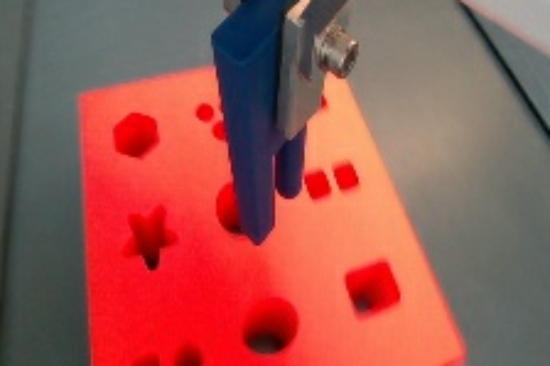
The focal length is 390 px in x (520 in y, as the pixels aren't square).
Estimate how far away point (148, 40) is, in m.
0.424
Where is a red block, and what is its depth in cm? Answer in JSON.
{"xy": [374, 357], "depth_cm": 24.1}
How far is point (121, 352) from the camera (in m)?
0.231
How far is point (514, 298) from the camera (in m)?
0.322
